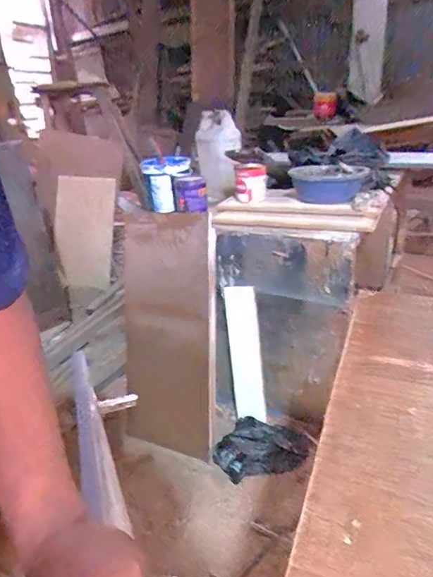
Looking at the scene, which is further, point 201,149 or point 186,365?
point 201,149

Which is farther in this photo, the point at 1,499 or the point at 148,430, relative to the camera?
the point at 148,430

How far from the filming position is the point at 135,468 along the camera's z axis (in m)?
1.508

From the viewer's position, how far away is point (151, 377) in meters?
1.574

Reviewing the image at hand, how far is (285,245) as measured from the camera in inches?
52.47

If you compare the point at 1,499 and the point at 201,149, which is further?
the point at 201,149

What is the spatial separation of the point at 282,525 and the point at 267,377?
527mm

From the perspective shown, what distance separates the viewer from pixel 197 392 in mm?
1458

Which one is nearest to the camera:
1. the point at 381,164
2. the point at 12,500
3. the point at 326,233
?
the point at 12,500

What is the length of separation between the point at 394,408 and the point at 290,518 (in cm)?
96.1

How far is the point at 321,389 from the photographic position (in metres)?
1.490

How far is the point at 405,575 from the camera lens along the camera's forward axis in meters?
0.286

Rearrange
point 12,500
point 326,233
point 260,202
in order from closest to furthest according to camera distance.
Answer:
point 12,500, point 326,233, point 260,202

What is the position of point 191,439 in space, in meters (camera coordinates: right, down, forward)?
(-0.087, 0.522, 1.484)

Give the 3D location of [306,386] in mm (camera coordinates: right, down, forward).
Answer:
(321, 351, 1530)

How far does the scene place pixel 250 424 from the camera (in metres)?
1.530

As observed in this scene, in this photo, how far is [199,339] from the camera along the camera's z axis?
1460 millimetres

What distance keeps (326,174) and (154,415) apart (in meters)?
1.061

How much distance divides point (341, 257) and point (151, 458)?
0.959m

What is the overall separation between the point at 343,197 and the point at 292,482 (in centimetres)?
94.9

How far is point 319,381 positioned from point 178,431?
52.6cm

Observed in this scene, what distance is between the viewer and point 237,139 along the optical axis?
1691 millimetres

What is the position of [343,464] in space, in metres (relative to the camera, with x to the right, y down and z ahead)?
(0.107, 0.148, 0.360)
